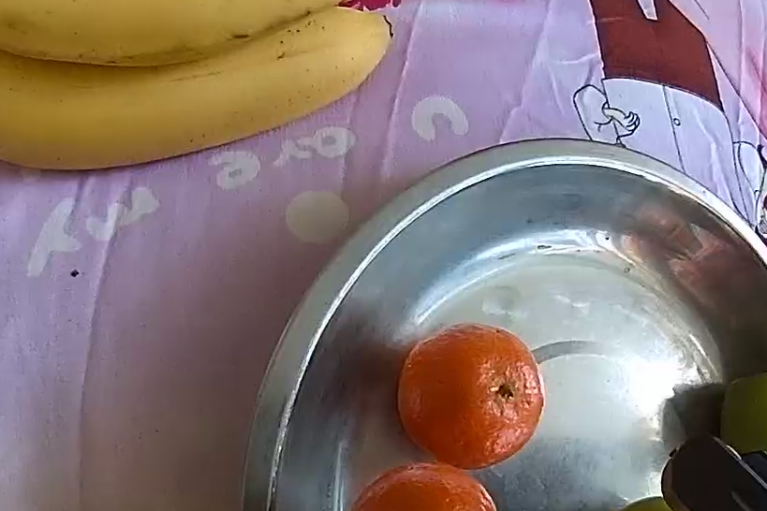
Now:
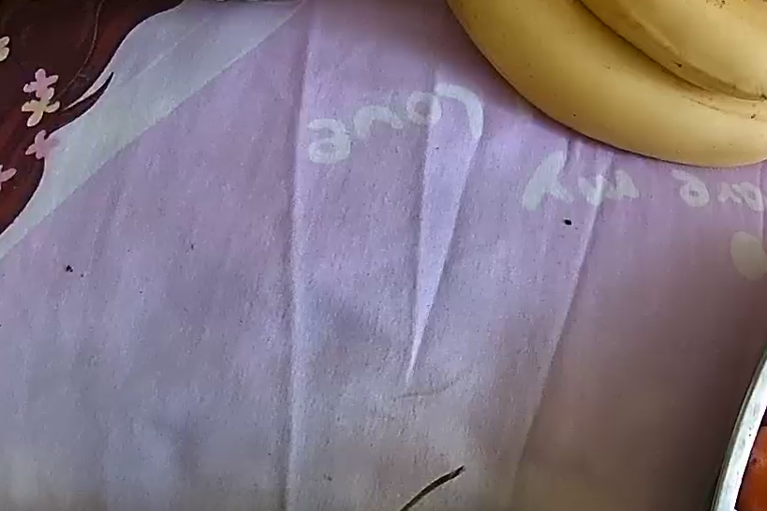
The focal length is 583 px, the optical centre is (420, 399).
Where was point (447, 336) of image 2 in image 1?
out of view
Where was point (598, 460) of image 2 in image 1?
[152, 504]
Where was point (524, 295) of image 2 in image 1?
[37, 365]
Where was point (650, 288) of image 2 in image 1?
[178, 303]
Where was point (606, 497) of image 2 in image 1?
out of view
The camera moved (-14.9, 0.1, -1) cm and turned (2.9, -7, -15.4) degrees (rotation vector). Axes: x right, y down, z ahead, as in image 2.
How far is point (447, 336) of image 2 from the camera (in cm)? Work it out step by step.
In image 1: out of view, so can't triangulate
Depth by eye ≈ 19.9 cm
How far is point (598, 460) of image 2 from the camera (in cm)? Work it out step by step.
In image 1: (152, 504)
Lens distortion: too large to triangulate
Depth by eye ≈ 21.3 cm
